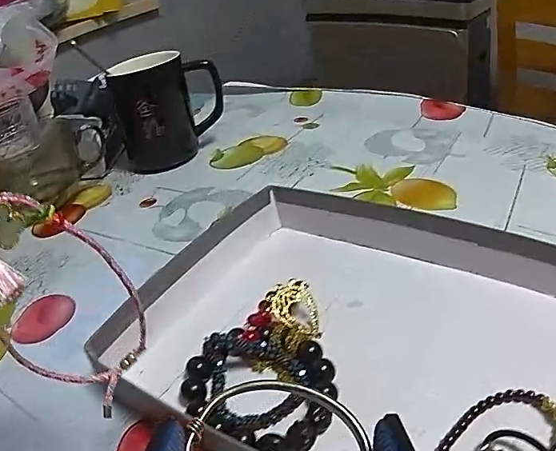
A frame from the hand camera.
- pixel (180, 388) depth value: 24 cm.
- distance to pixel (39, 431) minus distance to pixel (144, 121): -24 cm.
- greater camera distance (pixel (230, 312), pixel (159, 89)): Pixel (159, 89).
